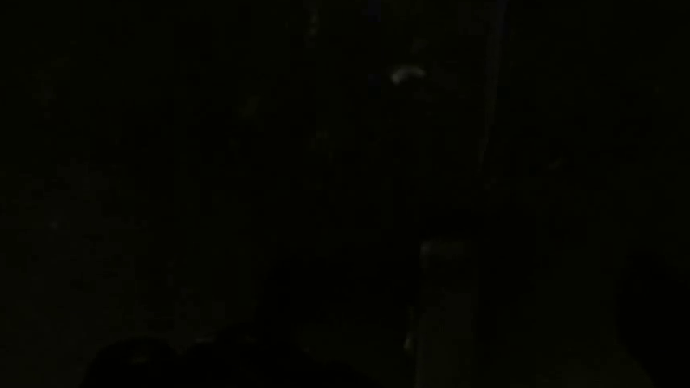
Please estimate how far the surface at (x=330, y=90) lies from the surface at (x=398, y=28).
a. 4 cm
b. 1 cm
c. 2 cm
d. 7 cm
c.
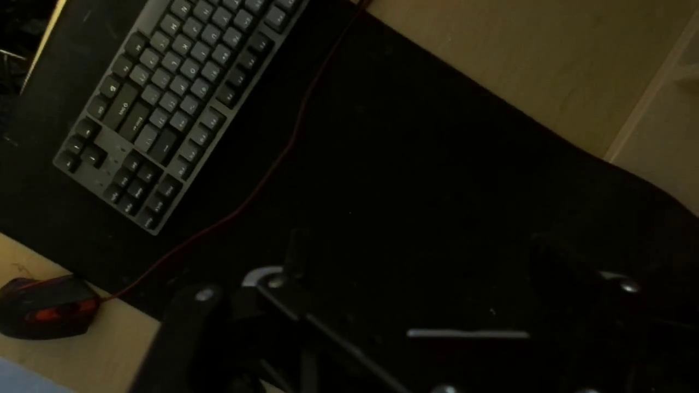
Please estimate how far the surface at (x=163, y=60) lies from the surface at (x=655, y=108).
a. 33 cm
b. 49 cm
b.
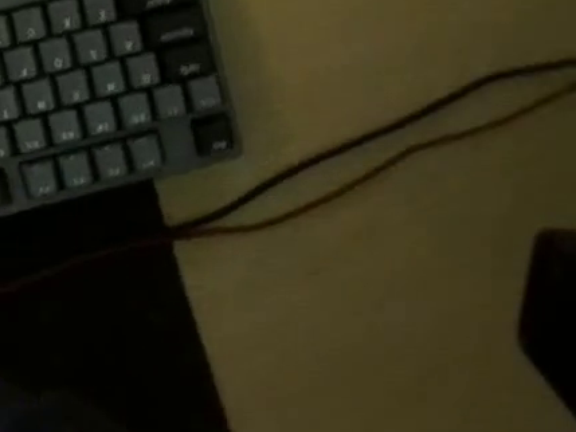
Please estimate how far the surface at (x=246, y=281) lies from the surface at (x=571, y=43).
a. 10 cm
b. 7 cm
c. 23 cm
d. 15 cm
c.
